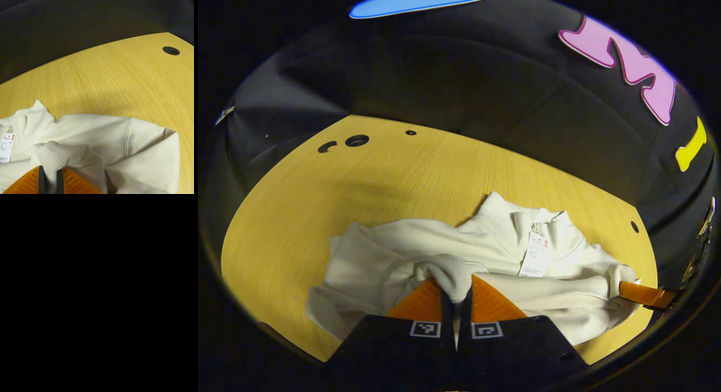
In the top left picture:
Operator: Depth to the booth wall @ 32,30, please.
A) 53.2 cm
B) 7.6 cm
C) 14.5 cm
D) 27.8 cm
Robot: D
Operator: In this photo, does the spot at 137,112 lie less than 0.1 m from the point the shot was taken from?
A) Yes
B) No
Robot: B
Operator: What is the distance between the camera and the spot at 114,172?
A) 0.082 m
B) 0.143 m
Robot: B
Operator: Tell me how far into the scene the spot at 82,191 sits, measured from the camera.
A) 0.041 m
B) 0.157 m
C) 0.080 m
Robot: C
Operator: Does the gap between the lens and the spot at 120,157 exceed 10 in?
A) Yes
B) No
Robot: B
